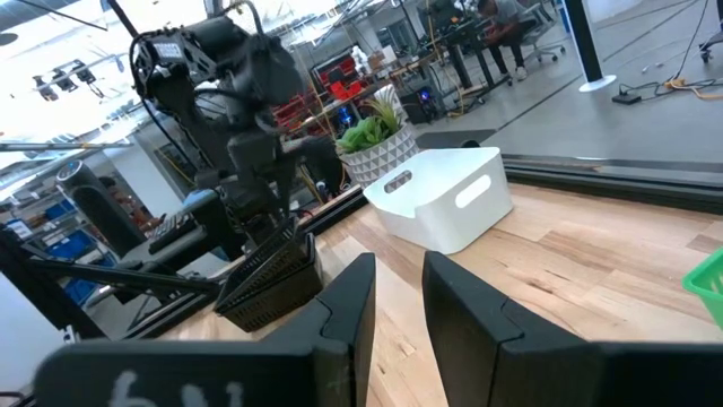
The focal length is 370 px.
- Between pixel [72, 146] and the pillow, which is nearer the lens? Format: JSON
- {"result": null}
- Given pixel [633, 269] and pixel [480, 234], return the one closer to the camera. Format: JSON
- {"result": "pixel [633, 269]"}
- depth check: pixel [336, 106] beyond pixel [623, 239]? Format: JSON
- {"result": true}
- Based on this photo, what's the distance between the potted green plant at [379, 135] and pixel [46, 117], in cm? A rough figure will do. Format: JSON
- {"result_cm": 478}
